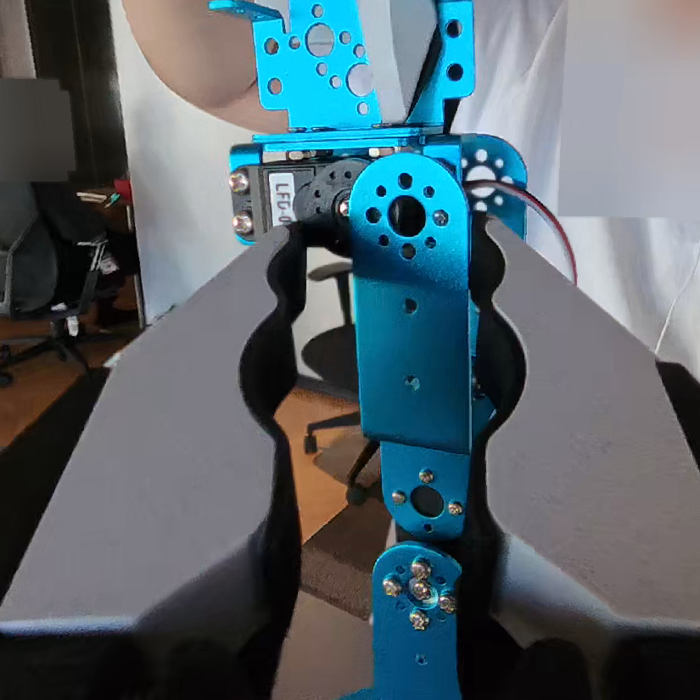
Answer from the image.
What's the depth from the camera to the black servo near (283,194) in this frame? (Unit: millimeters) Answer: Roughly 150mm from the viewpoint.
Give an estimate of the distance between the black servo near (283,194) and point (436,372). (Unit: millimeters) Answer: Roughly 51mm in a straight line.
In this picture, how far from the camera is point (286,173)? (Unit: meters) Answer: Estimated at 0.15m.
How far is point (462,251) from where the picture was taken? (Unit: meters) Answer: Looks like 0.13m.
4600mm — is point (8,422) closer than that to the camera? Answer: Yes
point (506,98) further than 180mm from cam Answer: Yes
